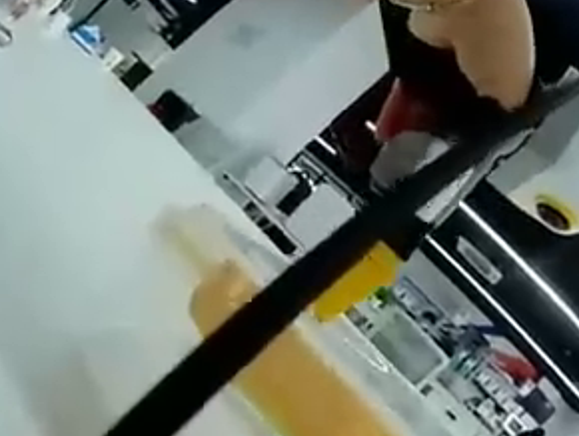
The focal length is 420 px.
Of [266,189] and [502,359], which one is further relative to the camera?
[502,359]

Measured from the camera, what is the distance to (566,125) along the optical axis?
6.66 inches

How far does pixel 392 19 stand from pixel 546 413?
4611 mm

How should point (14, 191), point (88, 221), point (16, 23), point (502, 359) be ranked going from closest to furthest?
point (14, 191)
point (88, 221)
point (16, 23)
point (502, 359)

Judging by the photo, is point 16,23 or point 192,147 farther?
point 192,147

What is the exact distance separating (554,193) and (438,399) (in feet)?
7.68

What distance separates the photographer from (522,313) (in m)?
4.30

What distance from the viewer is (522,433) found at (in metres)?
3.92

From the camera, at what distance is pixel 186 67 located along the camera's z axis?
326.7 centimetres

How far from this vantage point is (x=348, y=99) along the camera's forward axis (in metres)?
3.73

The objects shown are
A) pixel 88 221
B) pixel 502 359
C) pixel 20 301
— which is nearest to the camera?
pixel 20 301

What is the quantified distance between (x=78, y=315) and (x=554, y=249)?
164.35 inches

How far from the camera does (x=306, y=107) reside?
3.40 m

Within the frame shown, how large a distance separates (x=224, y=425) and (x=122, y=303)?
0.11 m

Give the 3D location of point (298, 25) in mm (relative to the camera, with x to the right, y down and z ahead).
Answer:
(46, -1516, 3064)

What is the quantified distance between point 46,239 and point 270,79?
2913 mm

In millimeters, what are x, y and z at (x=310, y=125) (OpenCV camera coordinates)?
(175, -816, 3638)

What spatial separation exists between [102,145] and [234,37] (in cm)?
293.8

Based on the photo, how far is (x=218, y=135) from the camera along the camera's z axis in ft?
6.53

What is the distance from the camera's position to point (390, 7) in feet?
10.26

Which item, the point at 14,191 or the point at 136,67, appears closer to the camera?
the point at 14,191

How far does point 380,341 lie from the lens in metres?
2.15

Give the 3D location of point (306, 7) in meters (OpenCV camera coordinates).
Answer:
(0.105, -1.704, 3.096)
